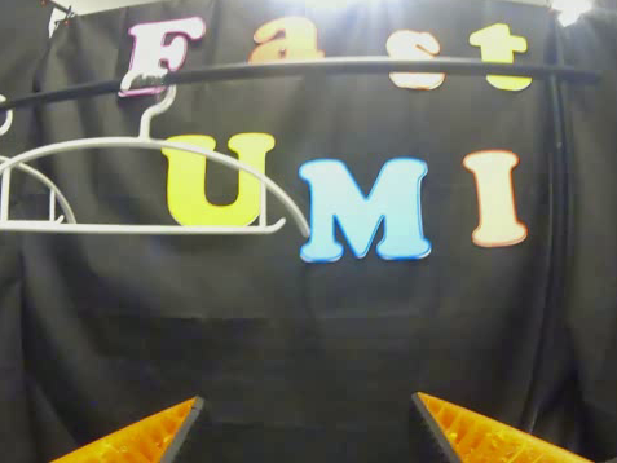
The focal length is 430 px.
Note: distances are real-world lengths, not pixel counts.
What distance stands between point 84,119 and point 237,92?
1.612 feet

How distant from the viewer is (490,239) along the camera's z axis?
1.015 meters

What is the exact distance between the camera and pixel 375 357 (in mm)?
1013

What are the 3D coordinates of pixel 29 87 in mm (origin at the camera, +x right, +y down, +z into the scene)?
(-939, -535, 1082)

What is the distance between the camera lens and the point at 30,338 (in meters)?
0.983

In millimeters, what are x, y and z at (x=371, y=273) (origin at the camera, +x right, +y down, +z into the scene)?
(159, 121, 1031)

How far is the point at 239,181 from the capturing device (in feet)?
3.506

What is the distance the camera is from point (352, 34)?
115.2cm

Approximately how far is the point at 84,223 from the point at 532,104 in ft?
4.441

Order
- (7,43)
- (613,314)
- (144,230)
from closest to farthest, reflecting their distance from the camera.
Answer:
(144,230), (613,314), (7,43)

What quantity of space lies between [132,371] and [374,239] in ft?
2.498

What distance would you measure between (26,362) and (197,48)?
1220 mm

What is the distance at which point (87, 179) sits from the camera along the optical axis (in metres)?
1.069

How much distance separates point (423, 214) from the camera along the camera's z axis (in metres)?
1.052

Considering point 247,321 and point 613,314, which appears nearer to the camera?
point 613,314

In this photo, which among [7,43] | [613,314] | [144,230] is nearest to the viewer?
[144,230]

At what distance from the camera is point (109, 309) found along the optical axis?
39.22 inches

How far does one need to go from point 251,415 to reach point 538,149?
1141 millimetres

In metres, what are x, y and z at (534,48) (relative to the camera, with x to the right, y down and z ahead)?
(0.741, -0.666, 1.083)

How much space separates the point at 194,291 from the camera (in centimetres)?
100.3

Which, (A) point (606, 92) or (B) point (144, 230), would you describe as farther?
(A) point (606, 92)

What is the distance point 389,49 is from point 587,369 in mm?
1131
